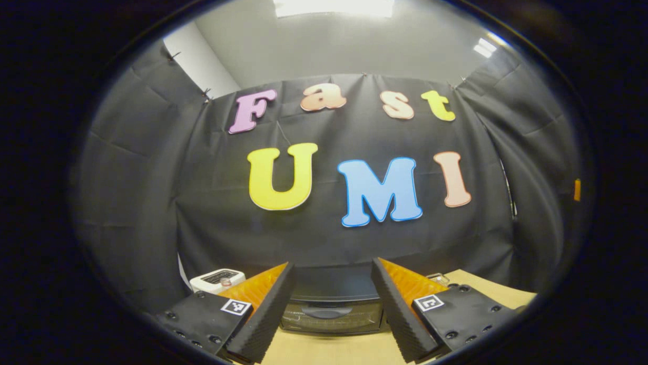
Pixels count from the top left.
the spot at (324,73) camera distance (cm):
200.9
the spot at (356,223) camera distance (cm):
64.3
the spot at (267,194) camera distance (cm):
70.5
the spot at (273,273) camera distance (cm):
12.4
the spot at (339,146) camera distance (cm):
75.8
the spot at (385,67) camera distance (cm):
174.6
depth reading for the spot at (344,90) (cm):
88.3
